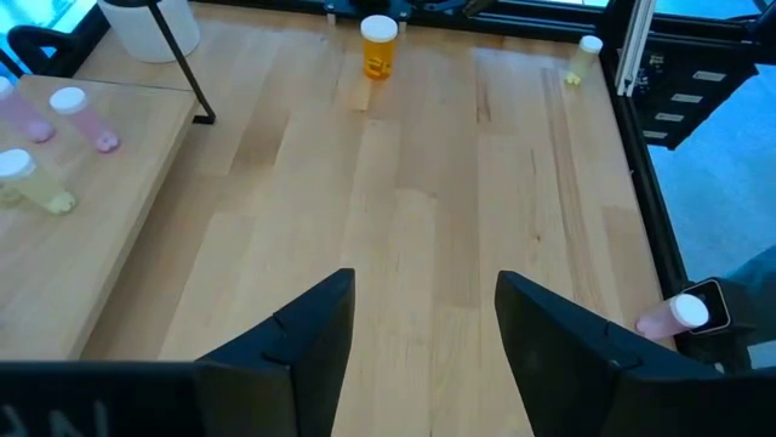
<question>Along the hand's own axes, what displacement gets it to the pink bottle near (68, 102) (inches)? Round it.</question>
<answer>11 inches left, 2 inches up and 10 inches forward, gripper frame.</answer>
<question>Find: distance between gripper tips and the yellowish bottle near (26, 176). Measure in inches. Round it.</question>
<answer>14 inches away.</answer>
